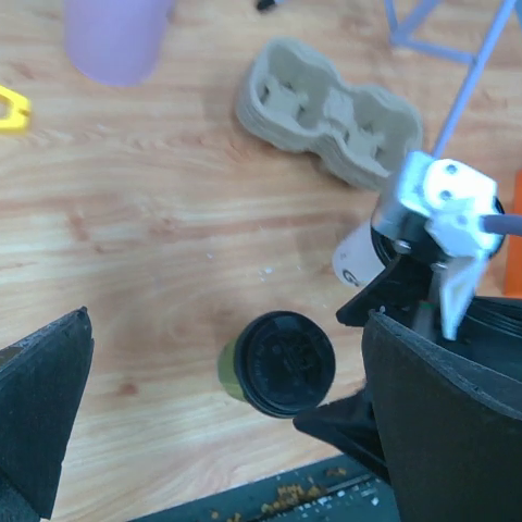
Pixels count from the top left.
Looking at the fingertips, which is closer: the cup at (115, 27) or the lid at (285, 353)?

lid

